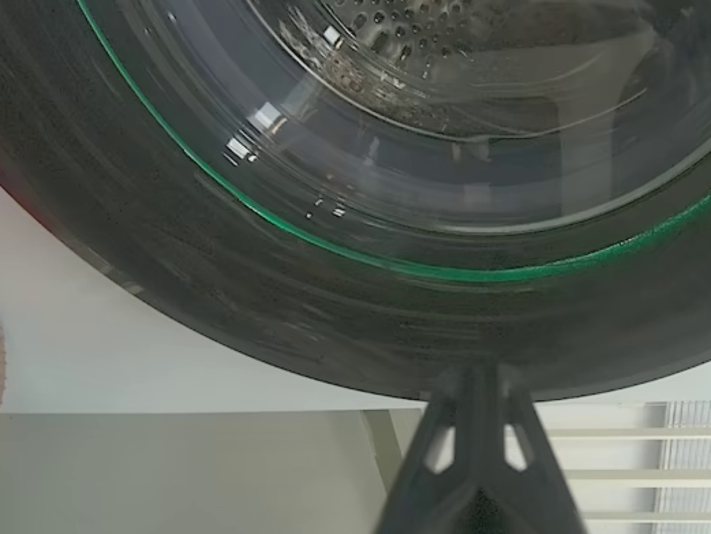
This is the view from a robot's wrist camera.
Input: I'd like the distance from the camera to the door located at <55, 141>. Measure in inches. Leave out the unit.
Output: 12.6
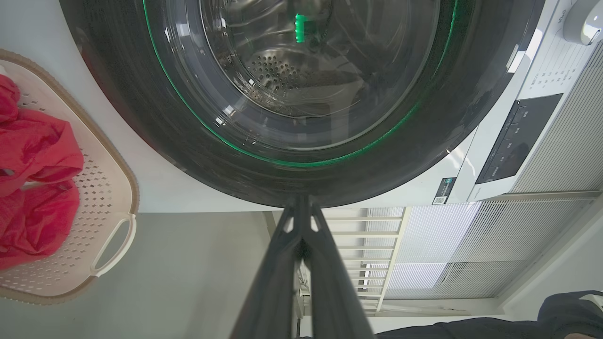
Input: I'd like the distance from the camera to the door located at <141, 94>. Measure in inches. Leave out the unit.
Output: 10.8
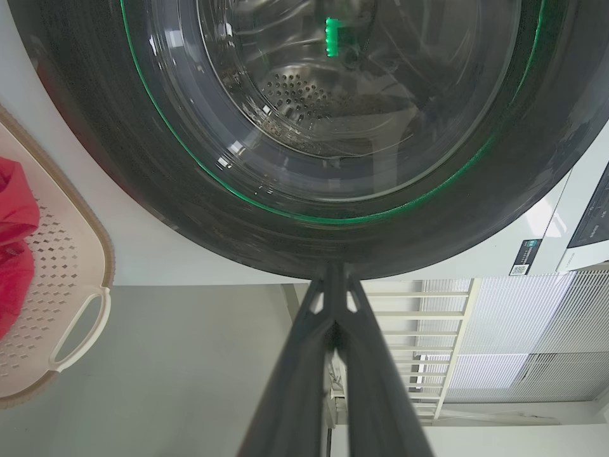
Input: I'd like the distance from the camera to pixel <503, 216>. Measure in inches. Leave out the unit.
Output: 11.3
